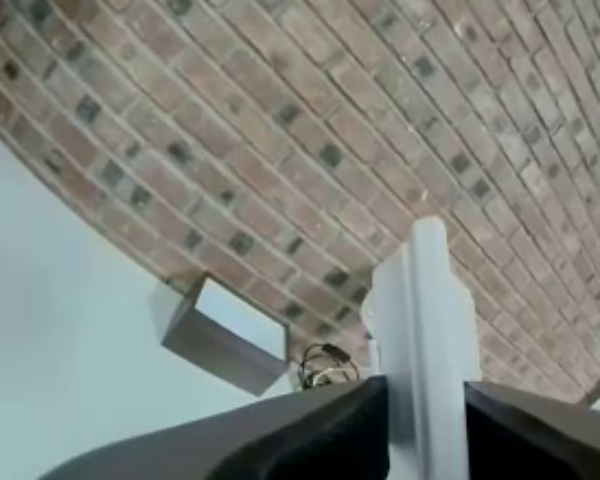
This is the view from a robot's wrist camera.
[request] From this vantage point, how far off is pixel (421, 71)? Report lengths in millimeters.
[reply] Pixel (421, 71) lies at roughly 530 millimeters from the camera.
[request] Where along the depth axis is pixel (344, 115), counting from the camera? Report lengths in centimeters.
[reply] The z-distance from the camera to pixel (344, 115) is 56.4 centimeters.
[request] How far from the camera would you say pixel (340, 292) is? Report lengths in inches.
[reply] Along the camera's viewing axis, pixel (340, 292) is 27.9 inches out.
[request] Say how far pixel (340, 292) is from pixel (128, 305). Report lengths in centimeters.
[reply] A straight line from pixel (340, 292) to pixel (128, 305) would be 40.2 centimeters long.
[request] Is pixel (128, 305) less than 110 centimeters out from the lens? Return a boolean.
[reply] true
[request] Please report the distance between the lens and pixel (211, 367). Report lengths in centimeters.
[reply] The camera is separated from pixel (211, 367) by 57.6 centimeters.
